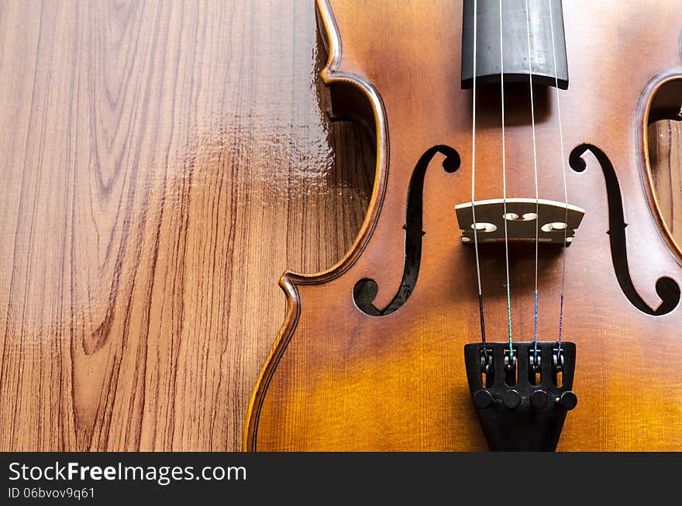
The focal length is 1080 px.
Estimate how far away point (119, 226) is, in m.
0.495
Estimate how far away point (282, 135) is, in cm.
50.7
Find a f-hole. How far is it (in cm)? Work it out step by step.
Pixel: (619, 237)
Edges: (582, 144), (659, 314)
Size in the image = √((659 - 582)² + (314 - 144)²) = 187 px
Actual size ≈ 7.0 cm
Distance from the camera = focal length · actual size / size in the image = 1080 · 7.0 / 187 = 40.4 cm
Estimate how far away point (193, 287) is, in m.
0.484
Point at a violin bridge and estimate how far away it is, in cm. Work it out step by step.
Pixel: (520, 220)
Edges: (458, 220), (580, 220)
Size in the image = 580 - 458 = 122 px
Actual size ≈ 4.4 cm
Distance from the camera = focal length · actual size / size in the image = 1080 · 4.4 / 122 = 39.0 cm
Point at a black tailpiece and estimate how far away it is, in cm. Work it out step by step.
Pixel: (521, 392)
Edges: (504, 342), (541, 450)
Size in the image = √((541 - 504)² + (450 - 342)²) = 114 px
Actual size ≈ 3.8 cm
Distance from the camera = focal length · actual size / size in the image = 1080 · 3.8 / 114 = 36.0 cm
